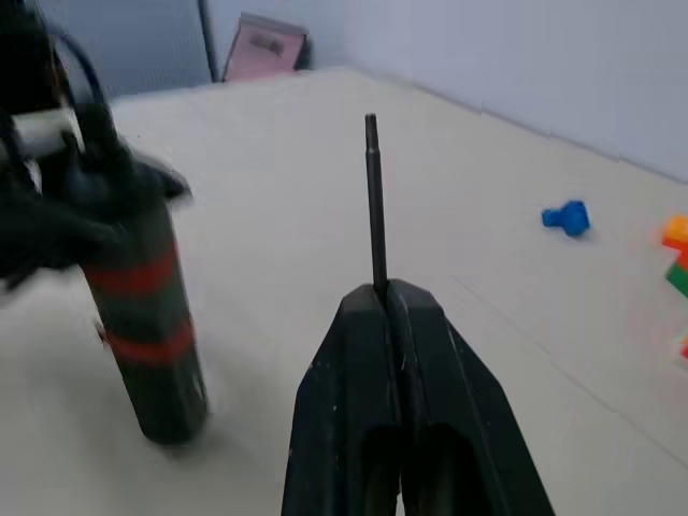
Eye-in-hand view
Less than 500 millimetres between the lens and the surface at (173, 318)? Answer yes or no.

yes

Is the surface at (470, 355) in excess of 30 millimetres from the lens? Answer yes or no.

yes

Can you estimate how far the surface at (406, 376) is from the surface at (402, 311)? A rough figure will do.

about 14 millimetres

